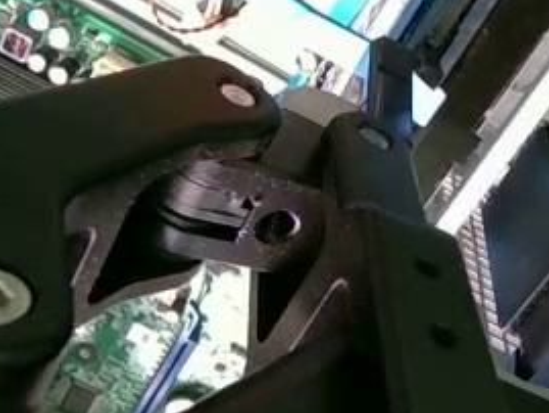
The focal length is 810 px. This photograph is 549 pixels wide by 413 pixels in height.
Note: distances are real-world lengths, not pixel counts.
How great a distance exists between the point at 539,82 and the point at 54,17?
21.6cm

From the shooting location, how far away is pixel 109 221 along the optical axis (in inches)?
3.72

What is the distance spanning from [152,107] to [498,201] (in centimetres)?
8.0

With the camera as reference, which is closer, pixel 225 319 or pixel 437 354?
pixel 437 354

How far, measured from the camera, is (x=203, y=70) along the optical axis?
0.364 ft

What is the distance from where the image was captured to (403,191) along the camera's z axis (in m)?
0.11

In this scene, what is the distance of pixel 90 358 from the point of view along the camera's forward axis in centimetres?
41.2

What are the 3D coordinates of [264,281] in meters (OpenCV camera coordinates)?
(-0.001, 0.010, 0.114)

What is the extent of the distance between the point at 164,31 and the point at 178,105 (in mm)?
242

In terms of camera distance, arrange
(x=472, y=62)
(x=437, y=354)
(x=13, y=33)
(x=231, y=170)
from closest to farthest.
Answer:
(x=437, y=354)
(x=231, y=170)
(x=472, y=62)
(x=13, y=33)

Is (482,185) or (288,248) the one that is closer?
(288,248)

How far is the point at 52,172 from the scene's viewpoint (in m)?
0.08

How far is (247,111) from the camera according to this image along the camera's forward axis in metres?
0.11

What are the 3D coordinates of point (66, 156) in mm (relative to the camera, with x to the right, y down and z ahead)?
(-21, -5, 87)

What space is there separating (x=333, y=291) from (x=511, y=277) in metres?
0.05

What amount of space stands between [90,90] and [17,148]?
0.61 inches

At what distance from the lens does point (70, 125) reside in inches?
3.61

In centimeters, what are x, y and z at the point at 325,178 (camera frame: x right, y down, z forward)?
(0.7, -0.4, 11.0)

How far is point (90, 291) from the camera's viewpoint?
0.10m

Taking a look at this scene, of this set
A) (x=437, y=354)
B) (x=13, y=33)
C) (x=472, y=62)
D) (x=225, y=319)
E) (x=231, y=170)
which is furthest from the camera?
(x=225, y=319)

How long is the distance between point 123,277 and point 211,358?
0.30m

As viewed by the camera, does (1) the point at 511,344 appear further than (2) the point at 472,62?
No

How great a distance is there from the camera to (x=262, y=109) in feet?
0.36
